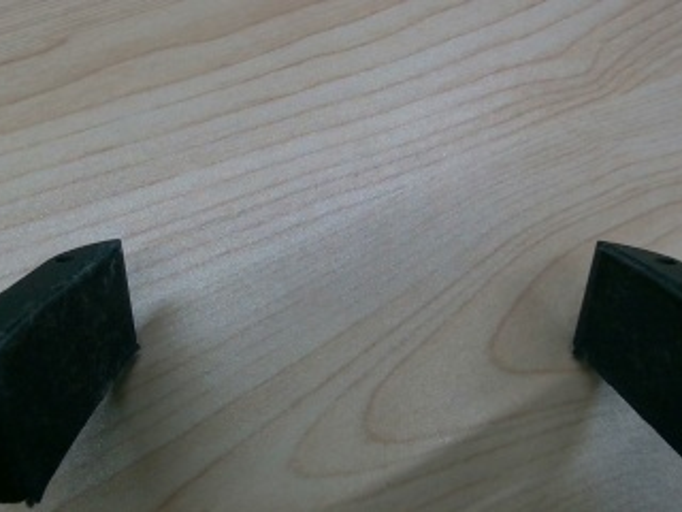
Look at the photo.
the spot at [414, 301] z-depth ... 0.100 m
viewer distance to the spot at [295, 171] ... 0.111 m
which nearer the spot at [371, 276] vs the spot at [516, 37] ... the spot at [371, 276]
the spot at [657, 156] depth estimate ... 0.119 m
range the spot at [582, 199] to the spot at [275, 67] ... 0.085 m
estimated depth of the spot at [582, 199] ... 0.113 m
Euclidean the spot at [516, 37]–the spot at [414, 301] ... 0.087 m
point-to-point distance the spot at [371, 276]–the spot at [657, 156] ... 0.080 m
